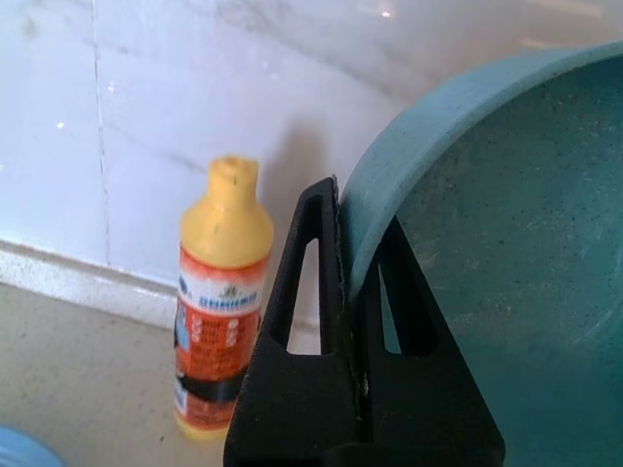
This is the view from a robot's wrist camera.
What's the depth to the detergent bottle @ <218, 304> in meters? A rough figure will do. 0.31 metres
Estimate the distance between the camera and pixel <129, 110>. Measure in meters. A rough figure will do. 0.40 metres
Need depth of pixel <510, 305> from the camera. Measure in meters. A rough figure will do. 0.16 metres
Depth to pixel <450, 292>, please. Measure in meters. A rough figure will do. 0.16 metres
Please verify whether the lens is less than 0.19 metres from pixel <292, 171>. No
Tell me how much more distant pixel <245, 188> is than pixel <595, 98>. Measure in meters. A rough figure will do. 0.17 metres
